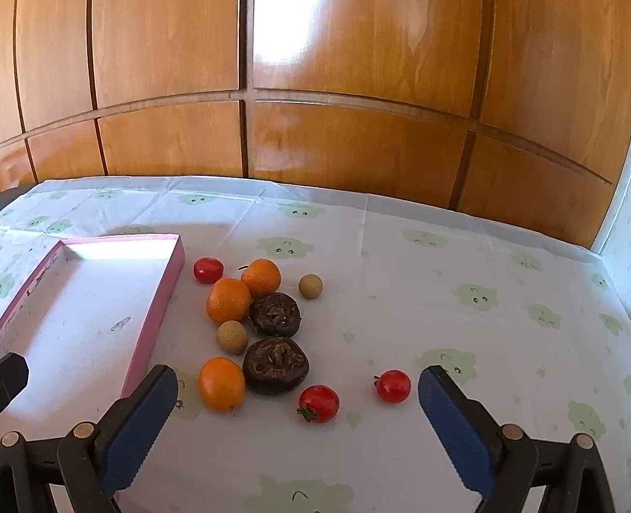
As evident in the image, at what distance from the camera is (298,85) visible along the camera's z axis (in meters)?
0.432

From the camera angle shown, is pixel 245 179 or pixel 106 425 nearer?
pixel 106 425

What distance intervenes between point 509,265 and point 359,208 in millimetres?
247

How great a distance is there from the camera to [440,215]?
46.6 cm

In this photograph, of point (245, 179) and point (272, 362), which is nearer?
point (272, 362)

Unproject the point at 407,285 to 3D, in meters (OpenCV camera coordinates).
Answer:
(0.102, 0.031, 0.322)

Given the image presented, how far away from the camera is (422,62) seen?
1.227ft

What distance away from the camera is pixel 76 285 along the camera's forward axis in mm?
263

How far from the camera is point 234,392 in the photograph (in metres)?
0.180

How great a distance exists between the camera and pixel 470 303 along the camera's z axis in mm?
307

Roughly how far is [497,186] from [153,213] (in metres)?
0.575

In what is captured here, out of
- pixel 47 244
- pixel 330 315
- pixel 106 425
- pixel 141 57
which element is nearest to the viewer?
pixel 106 425

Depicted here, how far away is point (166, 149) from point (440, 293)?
0.553 m

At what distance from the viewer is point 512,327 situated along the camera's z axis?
279mm

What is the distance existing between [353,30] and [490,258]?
39.6 cm

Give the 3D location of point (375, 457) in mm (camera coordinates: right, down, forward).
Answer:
(44, 136, 170)

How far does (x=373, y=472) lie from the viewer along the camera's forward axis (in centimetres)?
16.1
